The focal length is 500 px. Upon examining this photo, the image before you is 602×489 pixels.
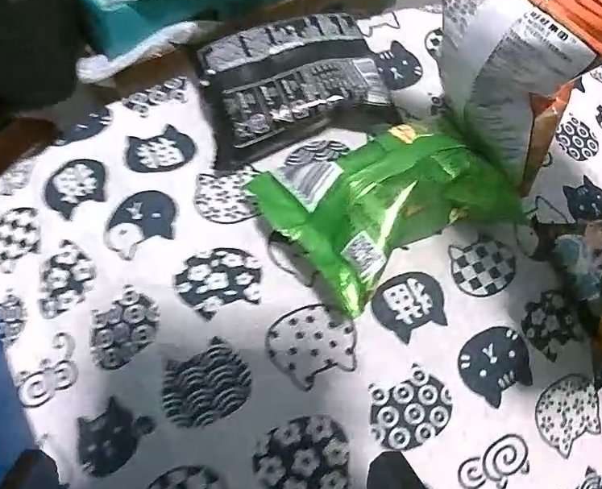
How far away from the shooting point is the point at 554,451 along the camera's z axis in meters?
0.199

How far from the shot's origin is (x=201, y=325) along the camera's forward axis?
209 mm

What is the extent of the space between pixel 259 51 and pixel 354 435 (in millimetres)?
197

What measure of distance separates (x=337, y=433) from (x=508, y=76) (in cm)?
15.8

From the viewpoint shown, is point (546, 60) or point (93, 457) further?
point (93, 457)

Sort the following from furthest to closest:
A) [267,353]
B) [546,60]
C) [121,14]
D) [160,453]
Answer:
[121,14] → [267,353] → [160,453] → [546,60]

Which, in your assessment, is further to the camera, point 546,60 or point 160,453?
point 160,453

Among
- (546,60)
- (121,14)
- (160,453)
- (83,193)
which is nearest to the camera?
(546,60)

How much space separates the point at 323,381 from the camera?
0.680ft

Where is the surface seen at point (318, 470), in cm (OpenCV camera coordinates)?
(0.9, 9.0, 18.5)

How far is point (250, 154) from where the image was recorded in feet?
0.828

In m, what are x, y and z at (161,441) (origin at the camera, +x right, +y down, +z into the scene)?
(-0.057, 0.081, 0.187)

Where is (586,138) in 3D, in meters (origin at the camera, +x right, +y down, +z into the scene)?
(0.197, -0.079, 0.294)

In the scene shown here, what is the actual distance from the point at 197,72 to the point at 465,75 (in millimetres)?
142

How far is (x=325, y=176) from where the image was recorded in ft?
0.681

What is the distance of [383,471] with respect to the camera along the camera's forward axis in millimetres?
100

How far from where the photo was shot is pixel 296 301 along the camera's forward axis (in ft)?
0.739

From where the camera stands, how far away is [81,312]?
0.731 ft

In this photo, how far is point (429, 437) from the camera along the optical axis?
7.87 inches

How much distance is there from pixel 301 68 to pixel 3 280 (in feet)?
0.656

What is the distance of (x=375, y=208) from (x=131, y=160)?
13.4 centimetres

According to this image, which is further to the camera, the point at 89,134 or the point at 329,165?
the point at 89,134

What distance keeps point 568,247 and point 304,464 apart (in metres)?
0.169
